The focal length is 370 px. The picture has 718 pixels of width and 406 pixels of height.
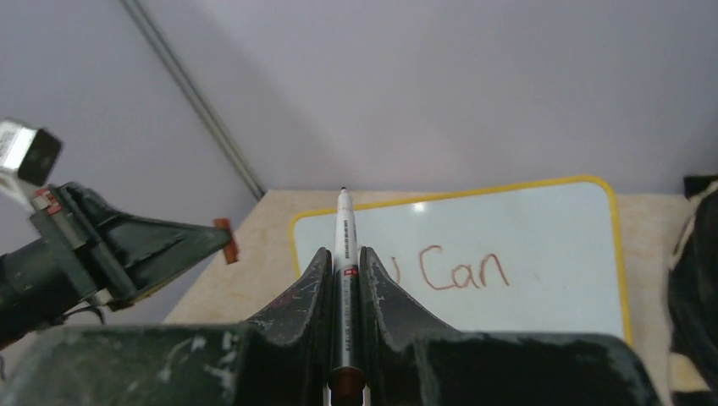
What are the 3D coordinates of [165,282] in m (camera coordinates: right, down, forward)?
(-0.153, 0.061, 0.287)

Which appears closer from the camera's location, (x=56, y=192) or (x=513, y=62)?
(x=56, y=192)

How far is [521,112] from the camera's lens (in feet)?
1.980

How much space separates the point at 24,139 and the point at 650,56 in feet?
2.243

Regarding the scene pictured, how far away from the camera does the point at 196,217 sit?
0.896 m

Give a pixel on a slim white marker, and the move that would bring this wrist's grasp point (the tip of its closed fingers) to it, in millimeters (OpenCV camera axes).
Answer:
(343,222), offset (-4, -13, 26)

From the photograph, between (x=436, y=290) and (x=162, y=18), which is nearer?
(x=436, y=290)

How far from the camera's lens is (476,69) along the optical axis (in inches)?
22.99

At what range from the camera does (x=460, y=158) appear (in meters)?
0.717

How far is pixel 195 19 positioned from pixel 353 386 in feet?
2.709

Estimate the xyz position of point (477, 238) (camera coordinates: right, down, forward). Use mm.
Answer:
(123, 35, 378)

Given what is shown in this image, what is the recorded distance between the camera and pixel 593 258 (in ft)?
1.113

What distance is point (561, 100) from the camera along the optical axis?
56.6 cm

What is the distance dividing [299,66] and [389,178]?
1.000ft

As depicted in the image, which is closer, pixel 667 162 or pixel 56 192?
pixel 56 192

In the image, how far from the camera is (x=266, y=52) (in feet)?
2.351

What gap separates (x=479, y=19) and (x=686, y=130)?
0.343m

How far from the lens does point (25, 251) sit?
0.256 m
